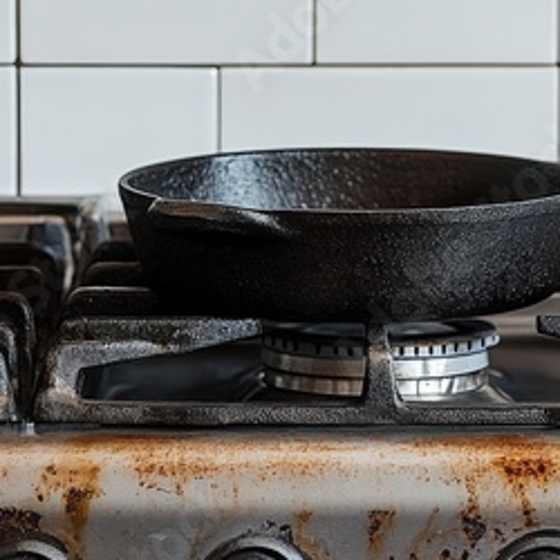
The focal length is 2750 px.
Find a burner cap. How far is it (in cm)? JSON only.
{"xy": [411, 357], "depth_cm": 144.3}
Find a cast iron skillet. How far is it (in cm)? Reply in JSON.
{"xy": [388, 222], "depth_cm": 138.6}
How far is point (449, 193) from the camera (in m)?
1.607
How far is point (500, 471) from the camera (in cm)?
132.6
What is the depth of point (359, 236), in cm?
138.9
